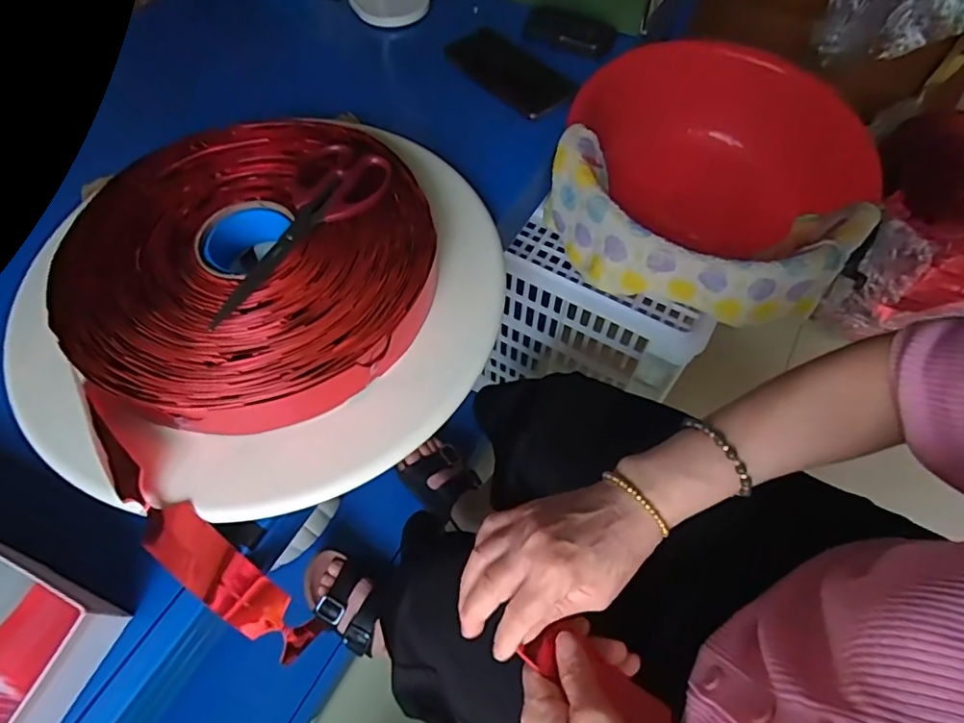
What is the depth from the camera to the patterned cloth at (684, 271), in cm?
56.3
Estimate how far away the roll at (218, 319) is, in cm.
44.9
